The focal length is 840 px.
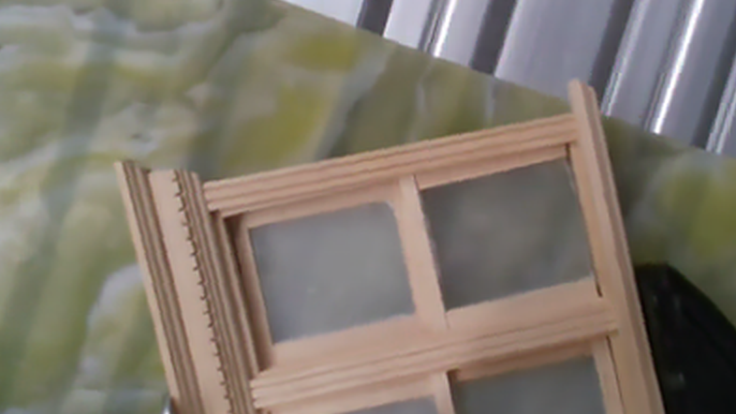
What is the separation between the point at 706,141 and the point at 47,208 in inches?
8.63

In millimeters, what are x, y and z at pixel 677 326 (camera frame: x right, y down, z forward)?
(95, 37, 254)

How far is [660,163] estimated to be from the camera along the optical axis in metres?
0.28

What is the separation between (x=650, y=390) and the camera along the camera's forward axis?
252mm

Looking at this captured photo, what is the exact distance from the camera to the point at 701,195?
279mm

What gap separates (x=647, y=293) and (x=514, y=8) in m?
0.10

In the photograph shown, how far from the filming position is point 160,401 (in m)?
0.28

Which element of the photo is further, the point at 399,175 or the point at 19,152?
the point at 19,152

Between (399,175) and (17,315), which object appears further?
(17,315)

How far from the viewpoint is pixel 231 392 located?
264 millimetres

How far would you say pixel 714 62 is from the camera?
279 mm

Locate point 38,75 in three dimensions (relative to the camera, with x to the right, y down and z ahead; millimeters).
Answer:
(-105, -42, 283)

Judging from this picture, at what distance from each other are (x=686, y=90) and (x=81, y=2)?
20.1 cm

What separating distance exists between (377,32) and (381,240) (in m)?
0.07

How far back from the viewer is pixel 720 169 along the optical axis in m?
0.28

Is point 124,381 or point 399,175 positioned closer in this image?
point 399,175

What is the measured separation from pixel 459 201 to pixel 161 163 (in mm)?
98

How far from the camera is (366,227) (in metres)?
0.27

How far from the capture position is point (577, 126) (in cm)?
25.5

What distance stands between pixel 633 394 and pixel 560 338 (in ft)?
0.09

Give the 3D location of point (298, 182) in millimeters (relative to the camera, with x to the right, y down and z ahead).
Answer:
(-21, -7, 264)
